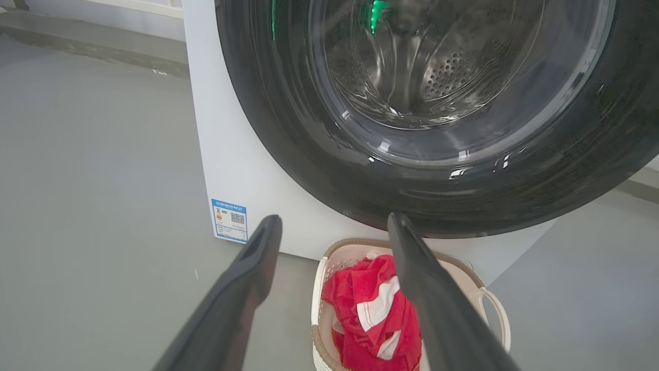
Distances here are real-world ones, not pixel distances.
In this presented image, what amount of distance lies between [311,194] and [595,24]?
377mm

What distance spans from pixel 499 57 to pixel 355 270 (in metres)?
0.35

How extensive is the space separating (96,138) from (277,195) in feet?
2.20

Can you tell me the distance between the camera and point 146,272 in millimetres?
520

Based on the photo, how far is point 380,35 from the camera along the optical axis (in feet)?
1.09

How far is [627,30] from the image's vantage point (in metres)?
0.23

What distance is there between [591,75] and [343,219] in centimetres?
37.2

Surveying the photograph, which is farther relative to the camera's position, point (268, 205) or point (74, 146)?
point (74, 146)

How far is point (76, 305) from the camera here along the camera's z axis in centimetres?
45.5

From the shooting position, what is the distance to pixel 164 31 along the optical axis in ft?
3.83

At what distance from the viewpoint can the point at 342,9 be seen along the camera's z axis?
0.31 m

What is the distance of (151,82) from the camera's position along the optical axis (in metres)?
1.07

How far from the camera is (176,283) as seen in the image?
514mm

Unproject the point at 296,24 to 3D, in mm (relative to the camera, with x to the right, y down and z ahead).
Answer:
(-37, -180, 296)

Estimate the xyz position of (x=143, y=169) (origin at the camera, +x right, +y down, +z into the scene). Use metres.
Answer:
(-0.494, -0.043, 0.716)

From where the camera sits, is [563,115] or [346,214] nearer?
[563,115]

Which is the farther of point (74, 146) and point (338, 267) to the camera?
point (74, 146)

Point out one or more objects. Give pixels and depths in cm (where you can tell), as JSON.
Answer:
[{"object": "basket", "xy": [494, 311]}, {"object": "clothes", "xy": [368, 317], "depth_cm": 37.3}]
